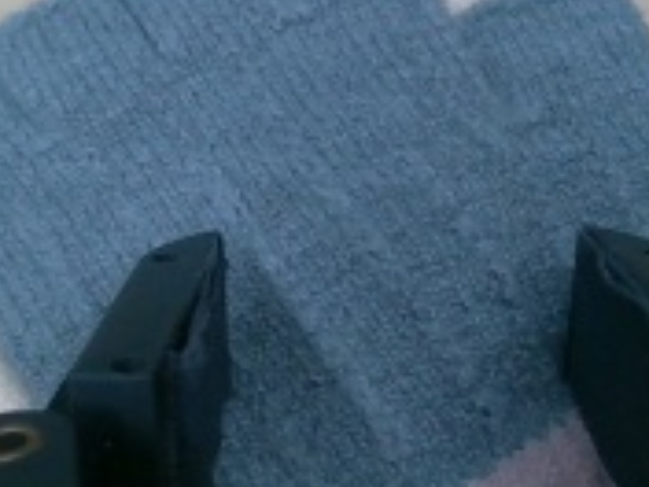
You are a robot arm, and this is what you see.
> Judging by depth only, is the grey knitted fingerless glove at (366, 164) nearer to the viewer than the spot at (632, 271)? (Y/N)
N.
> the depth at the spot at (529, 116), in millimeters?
123 mm.
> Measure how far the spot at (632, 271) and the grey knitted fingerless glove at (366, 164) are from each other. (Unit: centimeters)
5.1 cm.
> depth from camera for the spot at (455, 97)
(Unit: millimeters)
127 mm.
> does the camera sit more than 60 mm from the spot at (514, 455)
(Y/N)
Y.
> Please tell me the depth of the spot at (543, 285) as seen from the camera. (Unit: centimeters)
10.2 cm.
